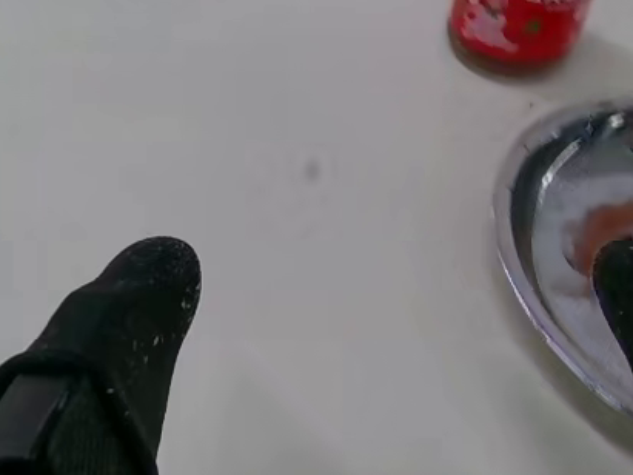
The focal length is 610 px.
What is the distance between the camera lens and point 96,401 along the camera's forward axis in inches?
2.66

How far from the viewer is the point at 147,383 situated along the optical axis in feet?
0.255

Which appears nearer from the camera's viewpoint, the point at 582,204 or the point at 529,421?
the point at 529,421

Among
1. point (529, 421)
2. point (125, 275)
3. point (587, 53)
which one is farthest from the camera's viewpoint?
point (587, 53)

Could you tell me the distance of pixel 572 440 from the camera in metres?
0.179

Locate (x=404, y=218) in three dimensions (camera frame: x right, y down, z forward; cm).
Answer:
(3.4, -0.7, 22.9)

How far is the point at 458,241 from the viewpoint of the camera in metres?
0.223

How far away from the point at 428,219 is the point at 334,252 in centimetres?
3.9

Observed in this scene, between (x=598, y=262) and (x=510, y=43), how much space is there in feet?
0.616

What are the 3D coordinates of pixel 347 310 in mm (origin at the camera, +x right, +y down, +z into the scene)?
(11, 24, 205)

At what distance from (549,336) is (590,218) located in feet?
0.219

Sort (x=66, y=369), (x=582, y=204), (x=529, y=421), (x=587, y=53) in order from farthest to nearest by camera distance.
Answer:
(x=587, y=53) > (x=582, y=204) > (x=529, y=421) > (x=66, y=369)

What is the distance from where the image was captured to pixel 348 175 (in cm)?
24.3

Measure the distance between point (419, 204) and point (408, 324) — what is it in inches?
2.08

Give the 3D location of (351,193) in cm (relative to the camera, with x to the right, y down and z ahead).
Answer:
(1.4, -1.7, 23.7)

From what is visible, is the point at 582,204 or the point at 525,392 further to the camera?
the point at 582,204

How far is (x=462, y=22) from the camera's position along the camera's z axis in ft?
0.895

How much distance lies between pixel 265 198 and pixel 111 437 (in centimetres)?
16.9

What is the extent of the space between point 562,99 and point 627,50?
0.059 m

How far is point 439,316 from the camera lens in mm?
204

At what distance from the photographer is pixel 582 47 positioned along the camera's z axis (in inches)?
11.69

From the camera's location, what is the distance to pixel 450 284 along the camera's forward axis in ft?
0.695
